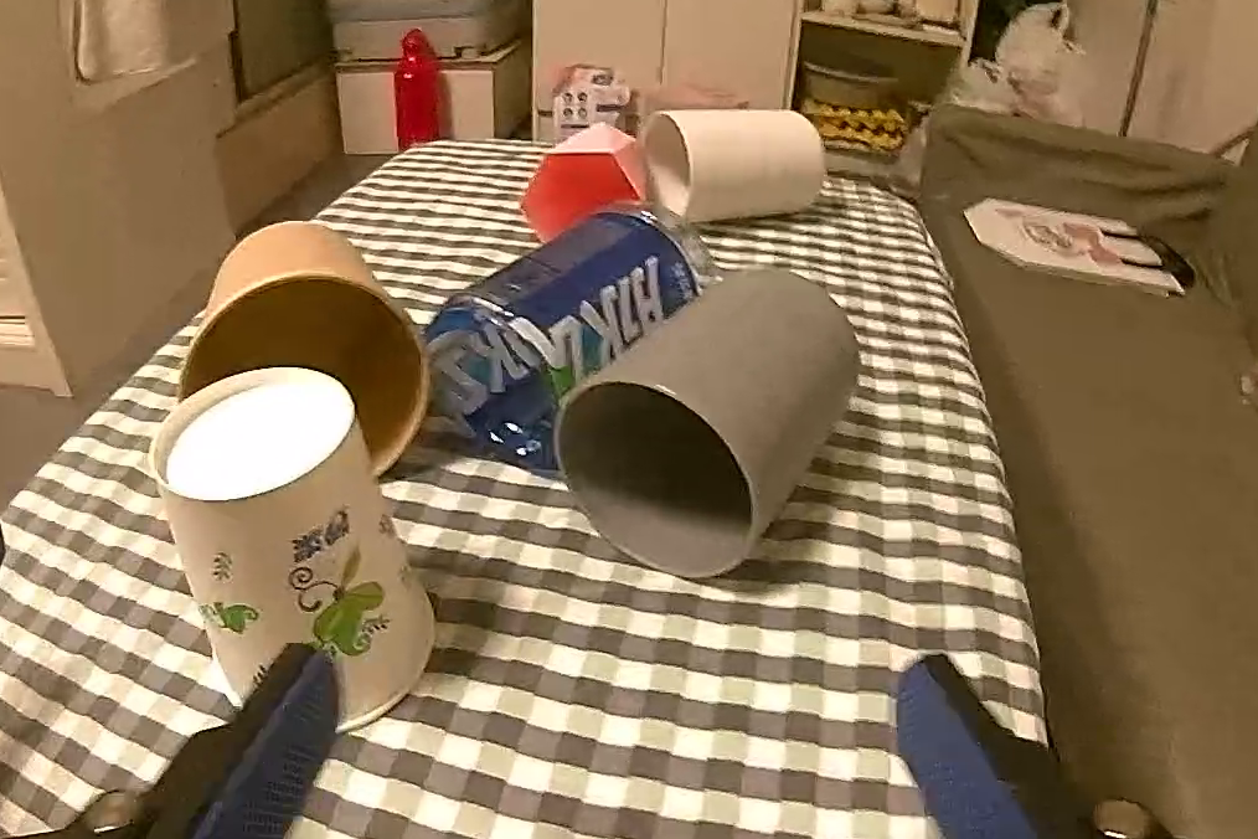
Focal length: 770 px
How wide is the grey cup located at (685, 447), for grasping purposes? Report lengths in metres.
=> 0.065 metres
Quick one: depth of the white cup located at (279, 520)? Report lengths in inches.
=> 6.3 inches
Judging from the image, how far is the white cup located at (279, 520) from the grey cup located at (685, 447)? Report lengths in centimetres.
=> 15.7 centimetres
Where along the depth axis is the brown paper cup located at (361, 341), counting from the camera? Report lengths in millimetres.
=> 309 millimetres
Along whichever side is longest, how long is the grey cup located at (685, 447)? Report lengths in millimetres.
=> 112 millimetres
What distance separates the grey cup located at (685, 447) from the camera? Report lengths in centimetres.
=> 27.9 centimetres
